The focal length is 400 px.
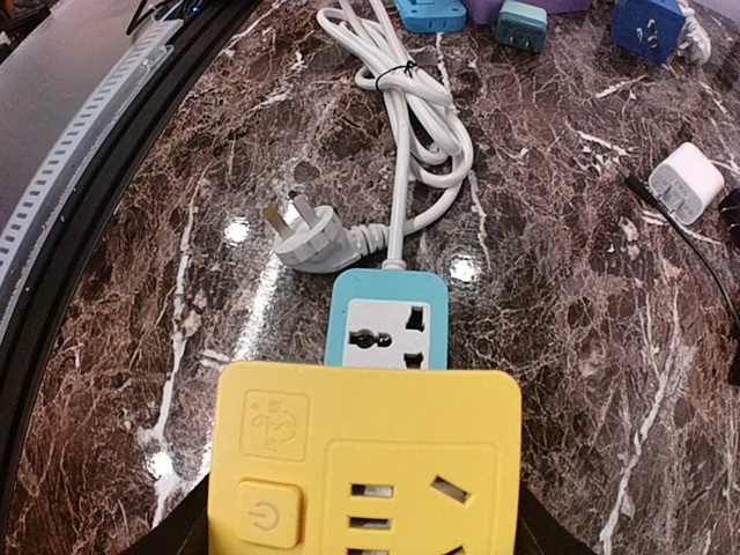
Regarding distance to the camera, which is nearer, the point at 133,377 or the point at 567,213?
the point at 133,377

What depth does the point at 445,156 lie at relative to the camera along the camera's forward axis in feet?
0.71

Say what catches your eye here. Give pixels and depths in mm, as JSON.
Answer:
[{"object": "yellow cube plug", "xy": [364, 457], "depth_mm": 65}, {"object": "strip", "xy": [387, 318], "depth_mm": 159}]

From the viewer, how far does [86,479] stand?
0.538 feet

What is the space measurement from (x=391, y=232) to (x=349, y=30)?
184 mm

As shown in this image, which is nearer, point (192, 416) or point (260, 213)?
point (192, 416)

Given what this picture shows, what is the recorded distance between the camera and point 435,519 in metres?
0.06

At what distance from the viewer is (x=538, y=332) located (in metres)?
0.18

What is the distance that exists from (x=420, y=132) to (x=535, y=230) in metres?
0.09

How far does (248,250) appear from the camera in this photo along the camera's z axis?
0.698 feet

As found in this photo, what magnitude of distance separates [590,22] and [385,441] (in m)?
0.43

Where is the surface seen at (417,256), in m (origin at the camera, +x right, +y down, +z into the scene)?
(0.030, -0.012, 0.203)

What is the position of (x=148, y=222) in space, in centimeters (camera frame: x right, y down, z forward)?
(-13.5, -3.6, 22.8)

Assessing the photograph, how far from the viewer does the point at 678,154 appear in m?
0.19

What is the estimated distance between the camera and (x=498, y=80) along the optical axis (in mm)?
258

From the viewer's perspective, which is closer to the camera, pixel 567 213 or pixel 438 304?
pixel 438 304

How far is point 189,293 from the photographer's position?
8.06 inches

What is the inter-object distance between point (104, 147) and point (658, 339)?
0.41m
